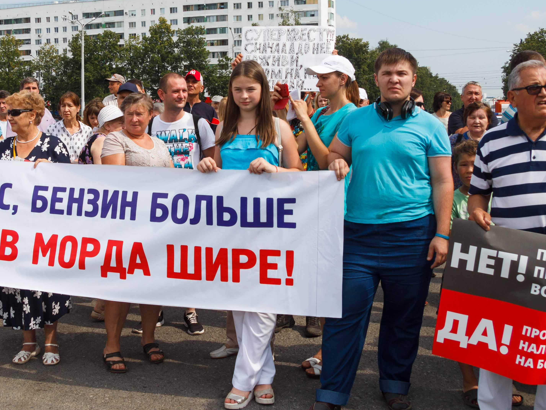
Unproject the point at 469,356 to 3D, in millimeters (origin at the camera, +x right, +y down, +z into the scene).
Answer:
(1027, 792, 3613)

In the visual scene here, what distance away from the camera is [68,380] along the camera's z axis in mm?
4249

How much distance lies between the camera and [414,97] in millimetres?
6308

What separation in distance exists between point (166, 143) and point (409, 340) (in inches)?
95.1

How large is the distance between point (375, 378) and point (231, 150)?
182 centimetres

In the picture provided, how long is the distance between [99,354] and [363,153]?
253 centimetres

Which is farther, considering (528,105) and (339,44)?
(339,44)

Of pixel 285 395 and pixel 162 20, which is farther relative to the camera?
pixel 162 20

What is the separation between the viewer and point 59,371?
4.41 meters

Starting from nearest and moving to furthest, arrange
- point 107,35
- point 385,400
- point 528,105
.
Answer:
point 528,105 → point 385,400 → point 107,35

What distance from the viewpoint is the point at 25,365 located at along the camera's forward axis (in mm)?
4489

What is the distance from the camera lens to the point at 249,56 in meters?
10.2

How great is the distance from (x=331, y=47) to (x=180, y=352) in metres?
6.13

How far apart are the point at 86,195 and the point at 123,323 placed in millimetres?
992

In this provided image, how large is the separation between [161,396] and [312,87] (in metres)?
6.44

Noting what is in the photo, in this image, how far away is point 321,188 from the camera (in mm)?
3912

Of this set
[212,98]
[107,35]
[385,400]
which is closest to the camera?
[385,400]

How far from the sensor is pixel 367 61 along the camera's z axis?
70658 millimetres

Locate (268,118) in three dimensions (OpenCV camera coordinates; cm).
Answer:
(-3, -54, 398)

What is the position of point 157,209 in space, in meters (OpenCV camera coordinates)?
(-0.76, 0.03, 4.17)

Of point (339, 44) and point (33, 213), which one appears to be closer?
point (33, 213)

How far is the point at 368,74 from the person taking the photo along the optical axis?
230ft

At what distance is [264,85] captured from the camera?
12.8ft
